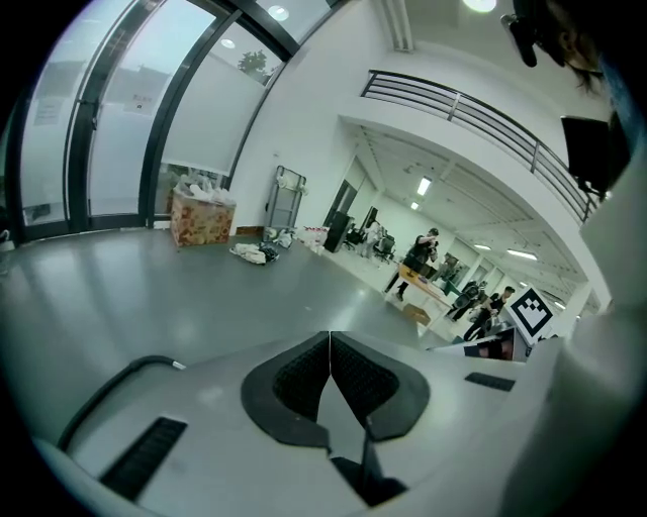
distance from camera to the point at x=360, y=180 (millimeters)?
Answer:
The point at x=360, y=180 sits about 4600 mm away.
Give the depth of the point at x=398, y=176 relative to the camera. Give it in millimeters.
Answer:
Approximately 4111 mm.
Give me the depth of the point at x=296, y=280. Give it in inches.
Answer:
It's about 65.9 in away.
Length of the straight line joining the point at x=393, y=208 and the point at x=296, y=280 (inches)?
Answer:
They're about 222.3 in apart.
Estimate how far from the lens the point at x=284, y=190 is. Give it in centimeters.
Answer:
Around 207.8 cm.
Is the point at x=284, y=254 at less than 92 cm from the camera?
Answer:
No
